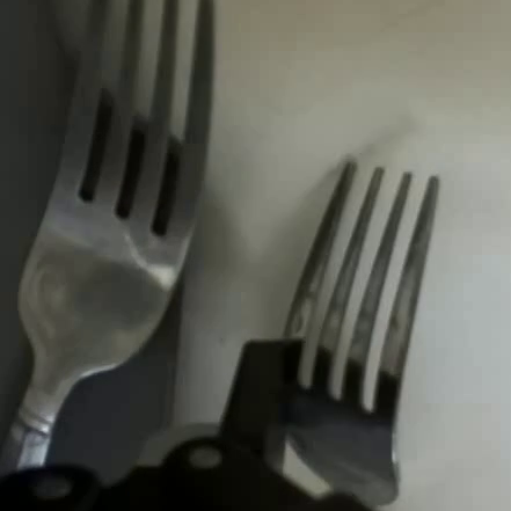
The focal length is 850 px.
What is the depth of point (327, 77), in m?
0.147
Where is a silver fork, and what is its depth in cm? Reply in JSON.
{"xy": [102, 268], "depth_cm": 14.1}
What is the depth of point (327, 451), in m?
0.156
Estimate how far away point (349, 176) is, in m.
0.149
